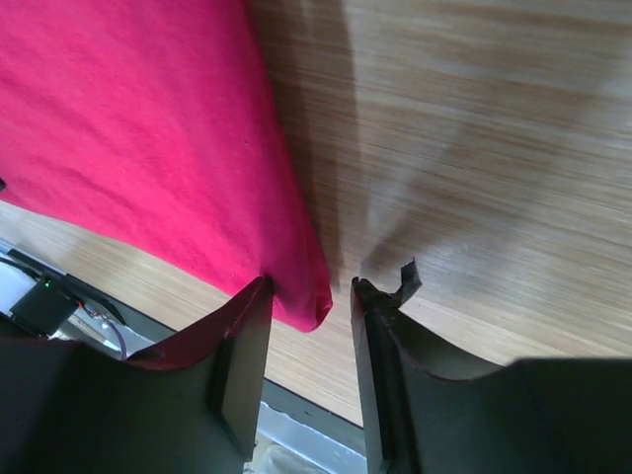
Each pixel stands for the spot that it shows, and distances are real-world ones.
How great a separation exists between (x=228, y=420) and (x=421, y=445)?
38 millimetres

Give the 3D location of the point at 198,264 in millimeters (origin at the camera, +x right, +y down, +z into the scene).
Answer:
(-57, 13, 186)

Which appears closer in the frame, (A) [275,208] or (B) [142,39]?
(B) [142,39]

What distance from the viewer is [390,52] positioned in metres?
0.08

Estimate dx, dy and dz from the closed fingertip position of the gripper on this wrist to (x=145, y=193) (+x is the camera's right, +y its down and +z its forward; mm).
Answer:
(-71, -37, 15)

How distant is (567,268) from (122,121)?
14.7 cm

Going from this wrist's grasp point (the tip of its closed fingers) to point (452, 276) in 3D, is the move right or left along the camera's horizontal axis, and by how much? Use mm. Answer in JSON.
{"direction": "right", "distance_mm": 47}

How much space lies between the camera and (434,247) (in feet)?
0.40

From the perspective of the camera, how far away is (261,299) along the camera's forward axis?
0.12m

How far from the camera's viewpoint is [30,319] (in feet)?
1.62

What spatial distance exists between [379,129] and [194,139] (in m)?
0.06

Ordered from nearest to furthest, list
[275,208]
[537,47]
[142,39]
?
[537,47], [142,39], [275,208]

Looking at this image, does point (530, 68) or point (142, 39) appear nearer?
point (530, 68)

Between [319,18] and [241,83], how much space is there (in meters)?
0.03

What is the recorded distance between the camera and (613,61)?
6.4 cm

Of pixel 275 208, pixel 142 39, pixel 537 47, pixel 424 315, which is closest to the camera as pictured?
pixel 537 47

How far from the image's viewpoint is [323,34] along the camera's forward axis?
84mm

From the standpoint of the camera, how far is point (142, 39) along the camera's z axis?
0.10 meters

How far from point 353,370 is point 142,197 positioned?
0.540ft

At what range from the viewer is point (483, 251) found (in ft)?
0.36

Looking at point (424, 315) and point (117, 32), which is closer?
point (117, 32)

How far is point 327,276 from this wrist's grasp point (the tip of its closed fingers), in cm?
0.9

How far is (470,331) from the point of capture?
0.15 metres

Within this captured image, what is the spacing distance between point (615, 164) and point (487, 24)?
0.125 ft

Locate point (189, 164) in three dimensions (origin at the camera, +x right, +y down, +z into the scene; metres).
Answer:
(-0.045, -0.025, 0.134)

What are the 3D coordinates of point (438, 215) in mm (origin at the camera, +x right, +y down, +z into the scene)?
(34, -6, 109)

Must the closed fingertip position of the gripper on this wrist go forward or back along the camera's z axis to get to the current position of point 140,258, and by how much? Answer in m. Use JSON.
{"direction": "forward", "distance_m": 0.133}
